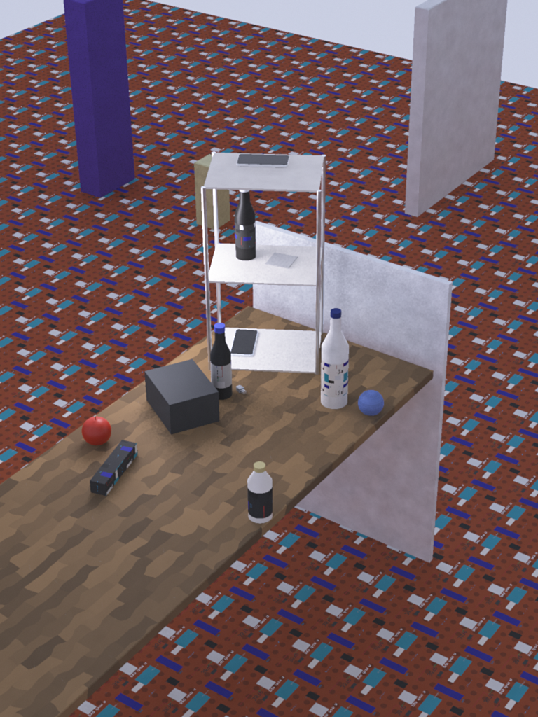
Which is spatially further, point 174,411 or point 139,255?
point 139,255

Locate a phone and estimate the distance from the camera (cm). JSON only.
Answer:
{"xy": [263, 160], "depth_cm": 386.7}

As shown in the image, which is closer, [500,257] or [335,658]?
[335,658]

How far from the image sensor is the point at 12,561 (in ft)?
10.98

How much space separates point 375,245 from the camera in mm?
6357

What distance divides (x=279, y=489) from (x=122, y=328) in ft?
7.60

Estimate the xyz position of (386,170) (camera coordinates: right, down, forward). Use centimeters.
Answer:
(60.4, -96.8, 704.6)

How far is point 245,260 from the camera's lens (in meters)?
4.00

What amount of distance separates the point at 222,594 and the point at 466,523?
0.89 metres

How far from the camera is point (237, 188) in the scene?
12.264ft

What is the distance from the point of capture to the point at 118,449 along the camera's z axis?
3.67 meters

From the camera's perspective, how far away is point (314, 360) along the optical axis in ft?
13.41

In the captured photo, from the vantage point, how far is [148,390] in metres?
3.89

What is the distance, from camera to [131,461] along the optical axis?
3.68 meters

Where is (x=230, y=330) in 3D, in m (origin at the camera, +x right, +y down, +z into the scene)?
(-0.120, -0.088, 4.242)

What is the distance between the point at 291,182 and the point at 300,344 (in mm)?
598

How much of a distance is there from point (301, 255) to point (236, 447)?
2.120 feet
